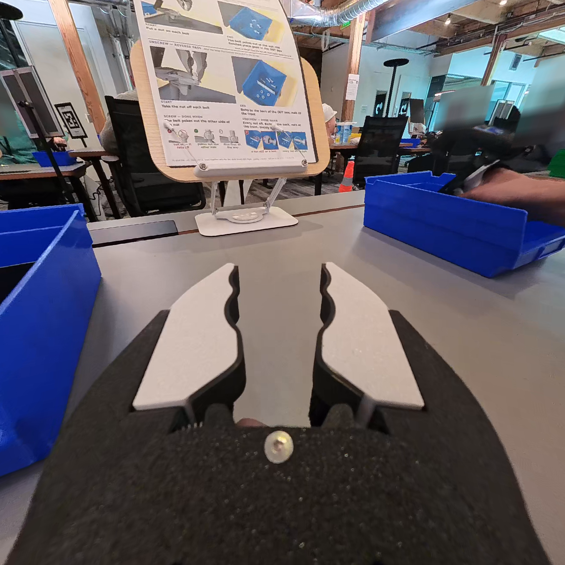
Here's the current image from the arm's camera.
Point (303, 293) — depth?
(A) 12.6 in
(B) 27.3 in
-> (A) 12.6 in
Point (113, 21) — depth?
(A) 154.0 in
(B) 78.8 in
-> (A) 154.0 in
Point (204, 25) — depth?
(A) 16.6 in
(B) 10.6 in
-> (A) 16.6 in
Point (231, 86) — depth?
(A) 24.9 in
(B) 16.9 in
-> (B) 16.9 in
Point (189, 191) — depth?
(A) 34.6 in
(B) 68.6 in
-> (B) 68.6 in
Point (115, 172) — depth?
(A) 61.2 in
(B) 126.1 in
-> (A) 61.2 in
